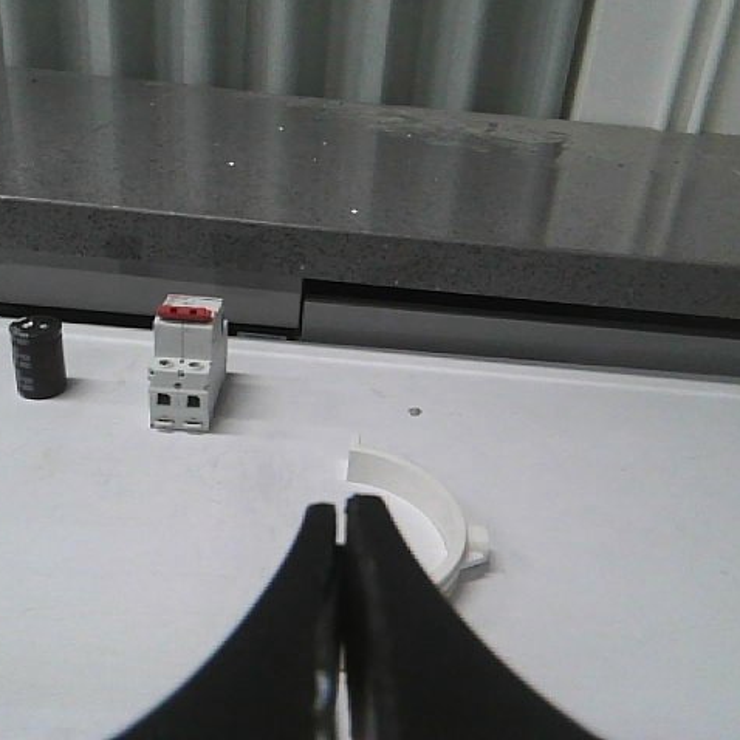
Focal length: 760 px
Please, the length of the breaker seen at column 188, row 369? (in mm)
about 83 millimeters

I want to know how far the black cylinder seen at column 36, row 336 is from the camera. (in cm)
about 46.4 centimeters

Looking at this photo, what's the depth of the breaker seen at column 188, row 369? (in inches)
about 17.8 inches

